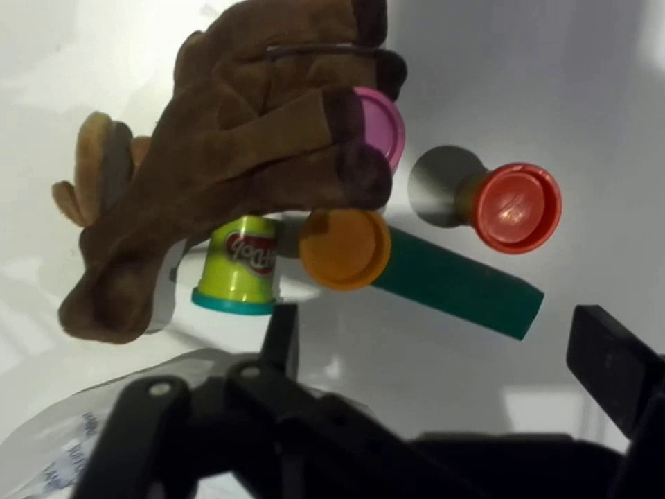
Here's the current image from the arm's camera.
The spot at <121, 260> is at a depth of 273 mm.
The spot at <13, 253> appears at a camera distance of 315 mm.
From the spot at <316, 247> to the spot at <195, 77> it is 114 mm.
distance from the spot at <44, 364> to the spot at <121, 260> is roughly 118 mm
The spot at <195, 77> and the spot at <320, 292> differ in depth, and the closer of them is the spot at <195, 77>.
